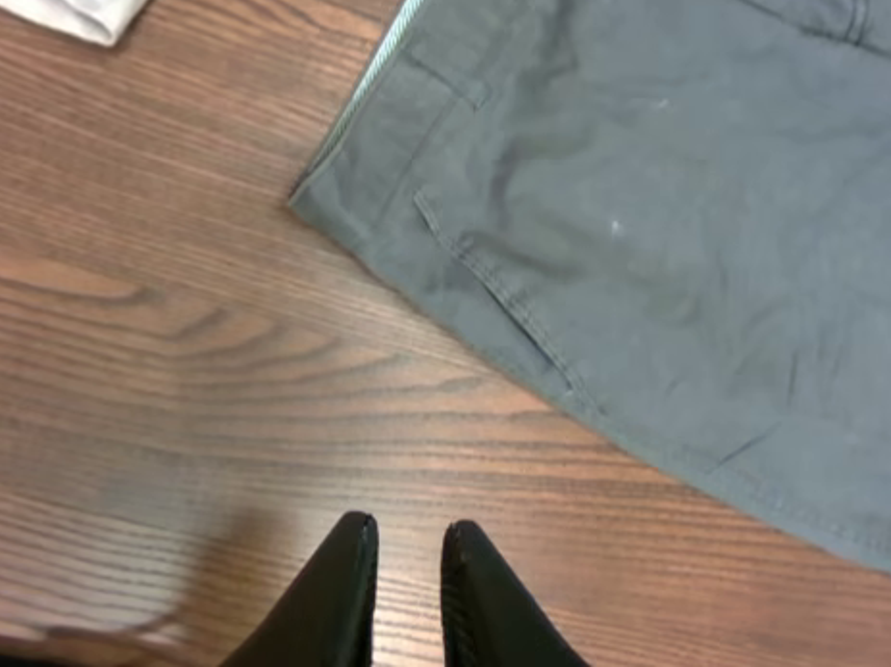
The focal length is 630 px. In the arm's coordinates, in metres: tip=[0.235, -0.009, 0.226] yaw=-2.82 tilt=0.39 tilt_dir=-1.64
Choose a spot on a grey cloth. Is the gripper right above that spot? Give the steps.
Grey cloth: at (674, 173)
Spot straight below the gripper: (344, 342)
Gap right in the image: about 0.180 m
Gap up in the image: about 0.092 m
Image right, in the arm's axes = (cos(yaw), sin(yaw)) = (cos(-2.82), sin(-2.82)) = (-0.949, -0.316)
Image up, in the arm's axes = (-sin(yaw), cos(yaw)) = (0.316, -0.949)
Move = gap right * image right + gap up * image up = 0.180 * (-0.949, -0.316) + 0.092 * (0.316, -0.949) = (-0.142, -0.144) m
New position = tip + move = (0.235, -0.009) + (-0.142, -0.144) = (0.093, -0.153) m
Distance to move = sqrt((-0.142)^2 + (-0.144)^2) = 0.202 m
Lined up (within 0.02 m)? 0.202 >= 0.02, so no
